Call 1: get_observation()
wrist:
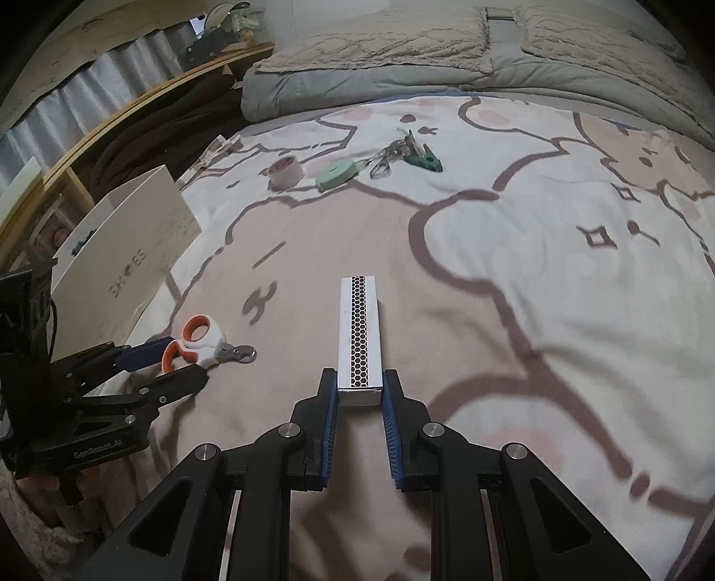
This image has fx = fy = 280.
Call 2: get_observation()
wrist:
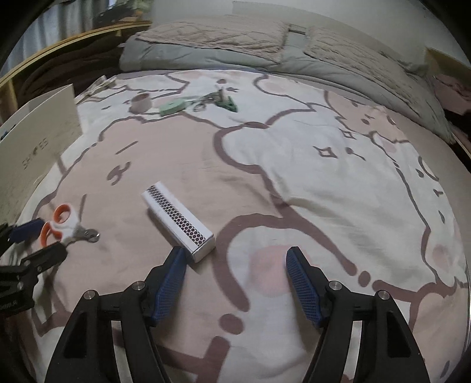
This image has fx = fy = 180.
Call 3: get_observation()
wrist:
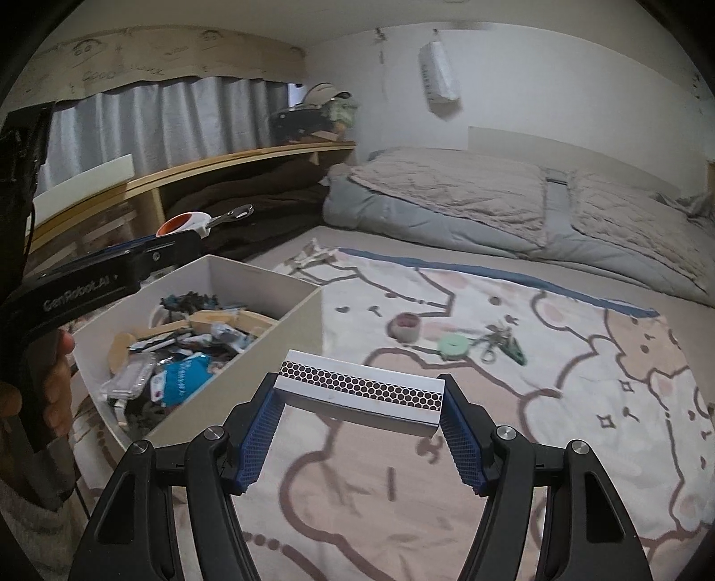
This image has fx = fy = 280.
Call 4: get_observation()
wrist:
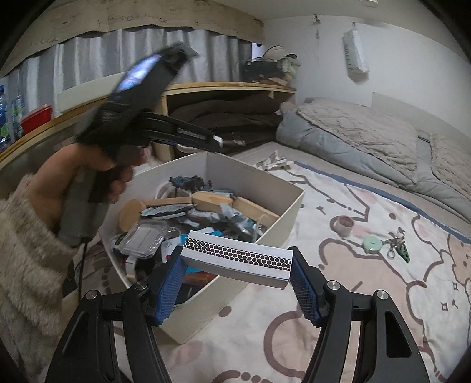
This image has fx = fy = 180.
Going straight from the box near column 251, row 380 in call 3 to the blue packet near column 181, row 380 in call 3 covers 7.5 centimeters.
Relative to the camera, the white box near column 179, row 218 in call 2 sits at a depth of 11.7 centimeters.
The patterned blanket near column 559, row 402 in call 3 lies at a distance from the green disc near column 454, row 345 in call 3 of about 18.7 centimeters.
